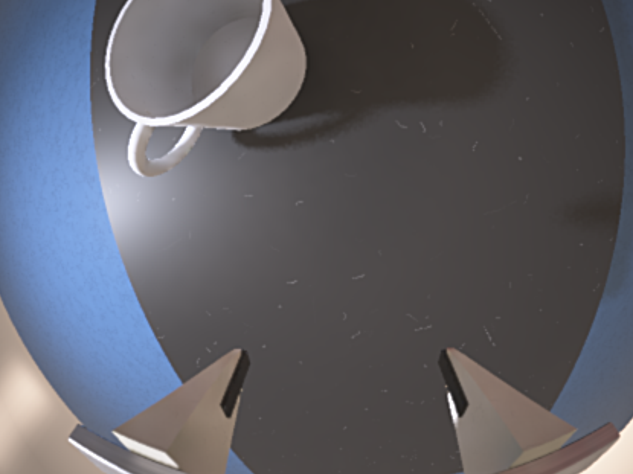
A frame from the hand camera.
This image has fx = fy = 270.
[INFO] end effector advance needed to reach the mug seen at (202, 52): 4.9 in
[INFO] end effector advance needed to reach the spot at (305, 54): 5.0 in
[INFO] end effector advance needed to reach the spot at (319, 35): 5.0 in
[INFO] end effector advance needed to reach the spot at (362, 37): 4.9 in
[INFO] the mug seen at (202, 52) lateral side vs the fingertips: Left
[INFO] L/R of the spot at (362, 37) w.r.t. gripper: Right
